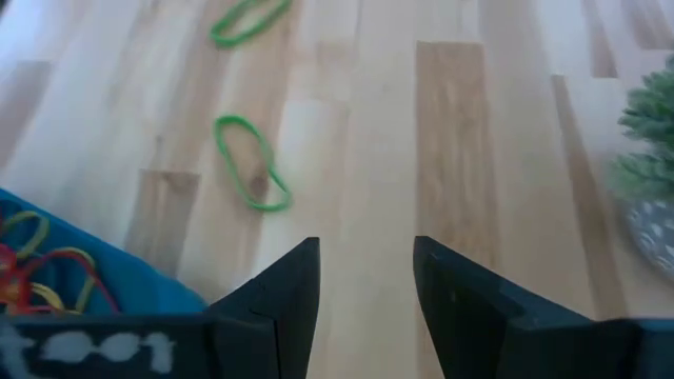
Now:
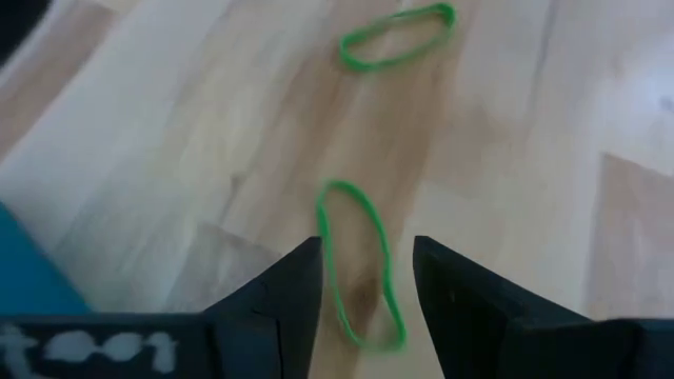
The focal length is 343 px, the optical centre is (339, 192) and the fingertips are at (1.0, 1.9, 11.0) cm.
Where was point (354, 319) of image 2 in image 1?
[255, 197]
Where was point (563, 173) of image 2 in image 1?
[388, 64]
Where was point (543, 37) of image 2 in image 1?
out of view
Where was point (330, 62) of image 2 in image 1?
[208, 46]
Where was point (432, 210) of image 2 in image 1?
[296, 118]
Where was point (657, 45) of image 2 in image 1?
out of view
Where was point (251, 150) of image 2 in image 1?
[164, 116]
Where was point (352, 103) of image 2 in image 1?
[228, 68]
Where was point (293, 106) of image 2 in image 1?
[188, 82]
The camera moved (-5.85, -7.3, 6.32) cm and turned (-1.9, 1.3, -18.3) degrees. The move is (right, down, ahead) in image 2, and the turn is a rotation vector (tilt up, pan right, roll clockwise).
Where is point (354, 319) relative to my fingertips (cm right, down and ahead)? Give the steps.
Match in image 1: (255, 197)
Lens distortion: small
Without the rotation = (255, 197) rotated by (1.9, -1.3, 18.3) degrees = (251, 158)
Parallax in y = 158 − 319 = -161 px
Pixels from centre = 158 − 192 = -34 px
Depth = (focal length × move down − pixels from centre × move ahead) ÷ parallax = (343 × (-7.3) − (-34) × 6.32) ÷ (-161) = (-2503.9 − (-214.88)) ÷ (-161) = -2289.02 ÷ (-161) = 14.2 cm
Right of the camera = (x − centre x) × depth ÷ focal length = (354 − 339) × 14.2 ÷ 343 = 0.6 cm
Down from the camera = (y − centre y) × depth ÷ focal length = (319 − 192) × 14.2 ÷ 343 = 5.3 cm
From the fingertips = (right, down, depth) − fingertips = (0.6, 5.3, 14.2) − (1.0, 1.9, 11.0) = (-0.4, 3.4, 3.2) cm
If I closed now, would that point be between the fingertips? no
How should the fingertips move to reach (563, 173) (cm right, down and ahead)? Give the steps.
Match in image 1: (388, 64)
Lens distortion: small
Without the rotation = (388, 64) rotated by (1.9, -1.3, 18.3) degrees = (421, 73)
Parallax in x = 421 − 563 = -142 px
Pixels from centre = 421 − 339 = 82 px
Depth = (focal length × move right − pixels from centre × move ahead) ÷ parallax = (343 × (-5.85) − 82 × 6.32) ÷ (-142) = (-2006.55 − 518.24) ÷ (-142) = -2524.79 ÷ (-142) = 17.8 cm
Right of the camera ≈ 11.8 cm
Down from the camera ≈ -1.0 cm
From the fingertips = (right, down, depth) − fingertips = (11.8, -1.0, 17.8) − (1.0, 1.9, 11.0) = (10.8, -2.9, 6.8) cm
If I closed now, would that point be between the fingertips? no
